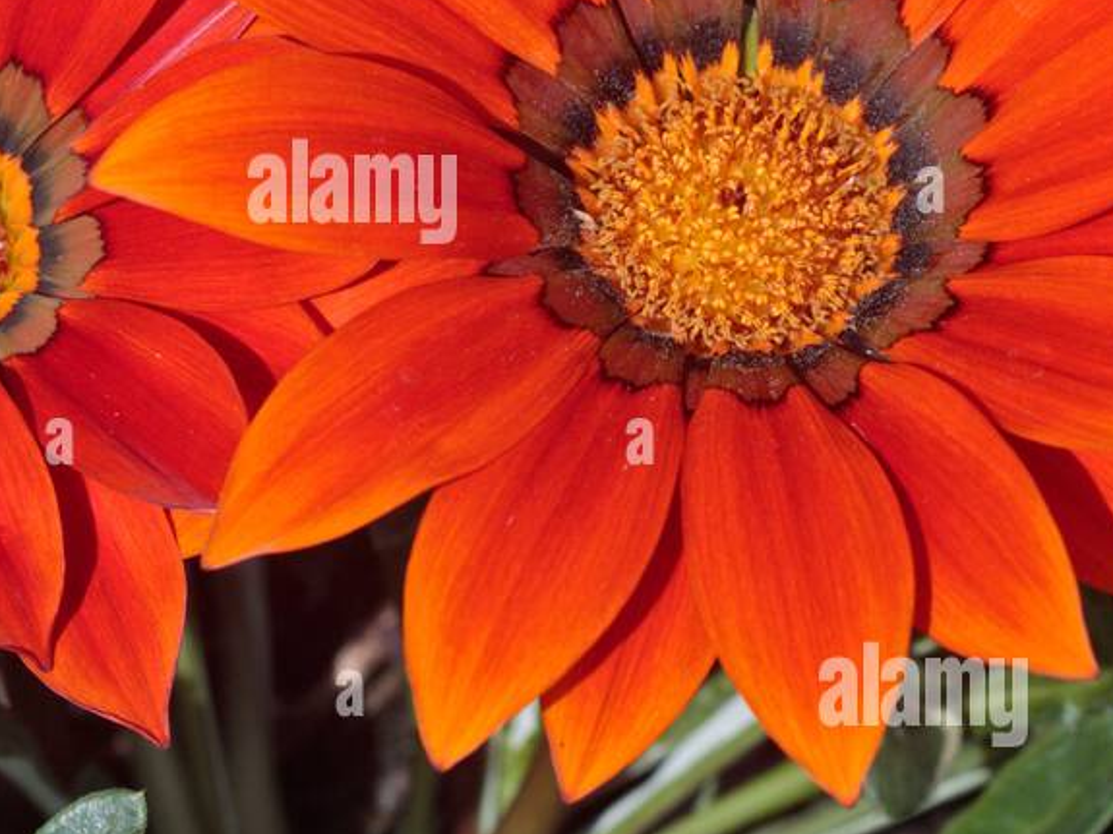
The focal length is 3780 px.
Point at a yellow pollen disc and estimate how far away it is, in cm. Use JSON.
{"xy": [738, 206], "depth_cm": 24.5}
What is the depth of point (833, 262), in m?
0.240
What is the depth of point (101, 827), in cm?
22.9
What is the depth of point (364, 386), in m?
0.209
